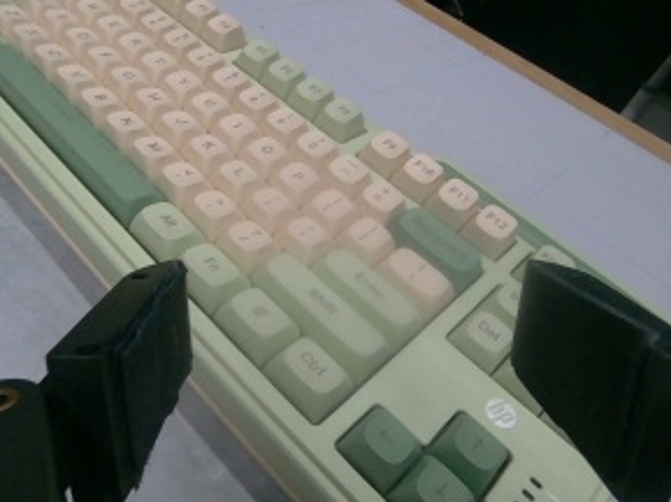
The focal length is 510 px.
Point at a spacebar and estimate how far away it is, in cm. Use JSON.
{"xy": [98, 166], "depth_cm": 18.2}
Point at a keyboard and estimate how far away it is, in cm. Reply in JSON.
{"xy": [191, 154], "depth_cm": 19.9}
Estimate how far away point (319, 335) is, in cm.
15.8
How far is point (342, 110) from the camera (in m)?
0.230
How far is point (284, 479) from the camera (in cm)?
14.4
